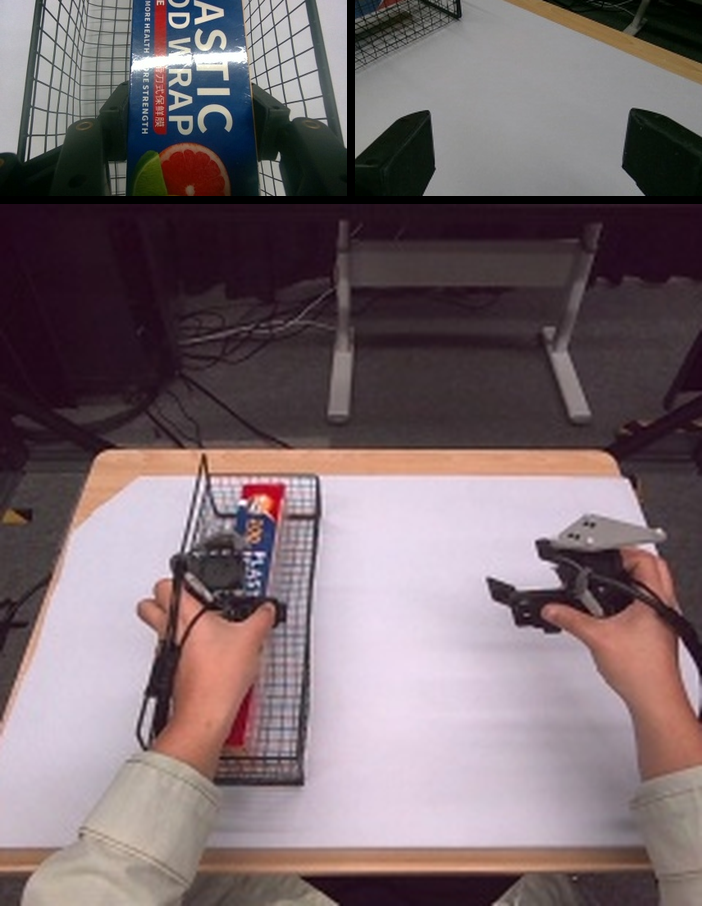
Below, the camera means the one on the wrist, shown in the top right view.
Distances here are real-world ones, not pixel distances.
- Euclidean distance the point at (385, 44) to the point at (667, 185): 320 mm
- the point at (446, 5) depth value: 372 mm
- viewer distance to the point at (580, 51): 333 mm
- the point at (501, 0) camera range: 400 mm
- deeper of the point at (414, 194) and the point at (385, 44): the point at (385, 44)
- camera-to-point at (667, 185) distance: 80 mm
